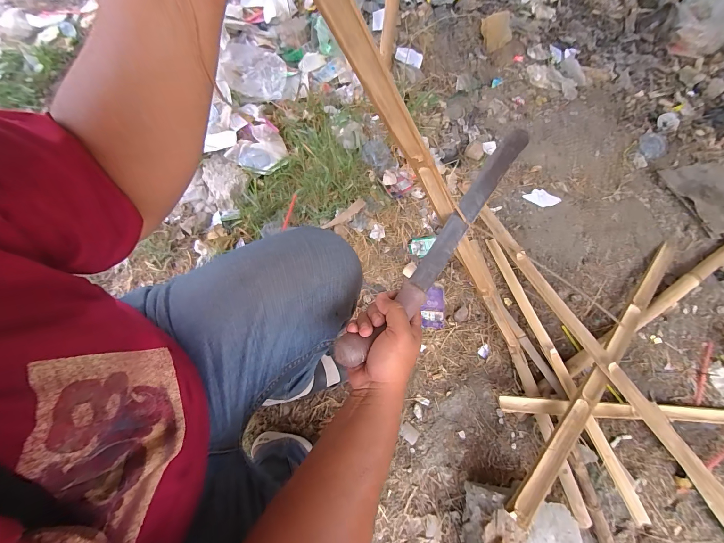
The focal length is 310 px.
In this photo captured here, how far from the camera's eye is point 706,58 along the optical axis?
3.937 ft

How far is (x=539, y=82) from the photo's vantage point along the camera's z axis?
112.4 centimetres

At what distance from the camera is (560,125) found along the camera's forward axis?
105.8 centimetres

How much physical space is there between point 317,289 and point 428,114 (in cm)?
91.2

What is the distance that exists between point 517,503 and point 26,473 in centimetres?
66.9

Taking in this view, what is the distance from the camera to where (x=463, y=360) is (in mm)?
783

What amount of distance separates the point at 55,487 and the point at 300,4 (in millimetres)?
1631

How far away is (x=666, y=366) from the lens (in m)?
0.77

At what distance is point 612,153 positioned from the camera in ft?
3.32

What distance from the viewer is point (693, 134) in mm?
1073

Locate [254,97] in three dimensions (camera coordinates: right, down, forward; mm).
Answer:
(-366, -595, 1042)

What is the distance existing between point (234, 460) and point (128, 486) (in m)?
0.17

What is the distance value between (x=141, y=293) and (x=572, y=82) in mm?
1474

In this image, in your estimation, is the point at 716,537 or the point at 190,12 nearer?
the point at 190,12

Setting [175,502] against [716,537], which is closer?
[175,502]

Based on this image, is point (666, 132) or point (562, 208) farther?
point (666, 132)

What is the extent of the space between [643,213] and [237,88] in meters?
1.35

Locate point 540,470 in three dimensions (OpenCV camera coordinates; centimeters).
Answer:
(33.8, 37.7, 57.9)

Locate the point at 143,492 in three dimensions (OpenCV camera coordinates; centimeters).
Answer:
(-17.9, 18.1, 25.0)

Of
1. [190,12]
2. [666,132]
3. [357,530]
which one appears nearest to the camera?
[190,12]

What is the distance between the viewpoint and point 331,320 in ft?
1.36

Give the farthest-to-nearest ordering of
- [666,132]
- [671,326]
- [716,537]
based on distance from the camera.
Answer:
1. [666,132]
2. [671,326]
3. [716,537]

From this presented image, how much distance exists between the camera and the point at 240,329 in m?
0.39
